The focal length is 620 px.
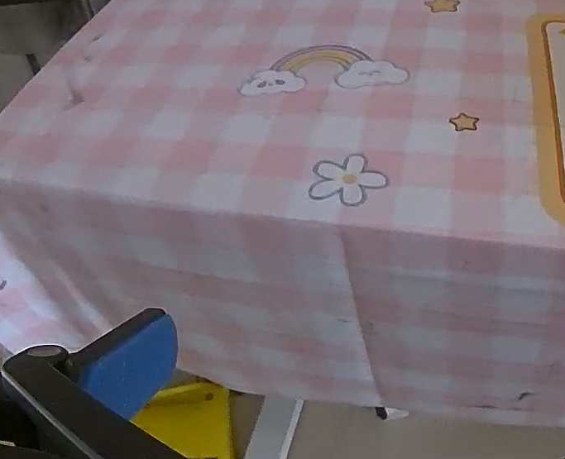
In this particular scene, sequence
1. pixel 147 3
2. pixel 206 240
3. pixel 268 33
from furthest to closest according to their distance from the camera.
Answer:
1. pixel 147 3
2. pixel 268 33
3. pixel 206 240

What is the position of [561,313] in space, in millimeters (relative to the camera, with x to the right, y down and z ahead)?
(141, 46, 292)

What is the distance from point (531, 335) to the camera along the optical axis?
1.027ft

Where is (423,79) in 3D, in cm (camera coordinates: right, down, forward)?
(8.7, -9.3, 36.8)

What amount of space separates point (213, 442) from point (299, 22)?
2.387 ft

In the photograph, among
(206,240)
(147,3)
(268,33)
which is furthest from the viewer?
(147,3)

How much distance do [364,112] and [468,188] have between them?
0.086 meters

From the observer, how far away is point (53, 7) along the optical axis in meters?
1.103

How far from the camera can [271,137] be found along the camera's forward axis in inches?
13.86

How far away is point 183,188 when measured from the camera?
33.5 centimetres

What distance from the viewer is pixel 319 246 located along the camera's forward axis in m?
0.312

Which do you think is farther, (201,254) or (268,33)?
(268,33)

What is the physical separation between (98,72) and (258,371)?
246 mm

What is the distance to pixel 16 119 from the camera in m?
0.413

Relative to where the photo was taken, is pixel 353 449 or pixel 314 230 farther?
pixel 353 449

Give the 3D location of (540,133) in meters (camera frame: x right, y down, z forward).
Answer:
(0.143, -0.052, 0.319)

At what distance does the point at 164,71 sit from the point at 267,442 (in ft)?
2.318

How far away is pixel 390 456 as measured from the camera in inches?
36.73

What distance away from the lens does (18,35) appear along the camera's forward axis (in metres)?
1.178

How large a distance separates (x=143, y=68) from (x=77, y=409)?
0.379 metres

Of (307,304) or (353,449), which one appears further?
(353,449)

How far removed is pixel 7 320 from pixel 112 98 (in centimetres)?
21.7

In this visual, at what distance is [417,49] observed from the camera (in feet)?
1.289
